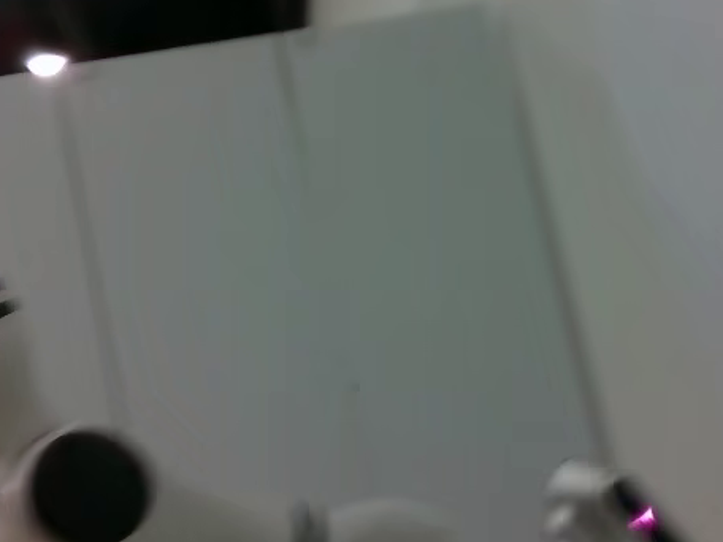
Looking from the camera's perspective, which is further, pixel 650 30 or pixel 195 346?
pixel 195 346

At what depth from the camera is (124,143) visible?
61.94 inches

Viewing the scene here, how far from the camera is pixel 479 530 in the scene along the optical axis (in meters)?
1.436

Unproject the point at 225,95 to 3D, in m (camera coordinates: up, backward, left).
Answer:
(0.286, -1.584, 0.220)

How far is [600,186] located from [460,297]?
0.328m

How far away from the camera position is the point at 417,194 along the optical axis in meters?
1.546

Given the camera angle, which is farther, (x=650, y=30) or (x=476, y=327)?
(x=476, y=327)

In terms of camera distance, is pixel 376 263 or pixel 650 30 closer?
pixel 650 30

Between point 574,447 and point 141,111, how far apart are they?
87.0 centimetres

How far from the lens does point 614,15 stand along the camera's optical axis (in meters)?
1.133

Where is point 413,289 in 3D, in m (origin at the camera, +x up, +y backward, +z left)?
(-0.029, -1.517, -0.082)

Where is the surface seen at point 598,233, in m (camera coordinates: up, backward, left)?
(0.052, -1.310, -0.328)

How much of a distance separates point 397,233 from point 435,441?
33.3 centimetres

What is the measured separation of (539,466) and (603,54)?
2.064ft

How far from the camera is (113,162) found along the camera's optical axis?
156.9cm

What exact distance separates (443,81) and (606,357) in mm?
531

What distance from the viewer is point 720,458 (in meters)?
1.065

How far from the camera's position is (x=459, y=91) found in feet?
5.178

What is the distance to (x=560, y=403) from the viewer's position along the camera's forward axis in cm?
146.8

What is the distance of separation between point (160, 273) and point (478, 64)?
0.618 meters

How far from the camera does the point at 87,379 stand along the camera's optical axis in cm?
150.7
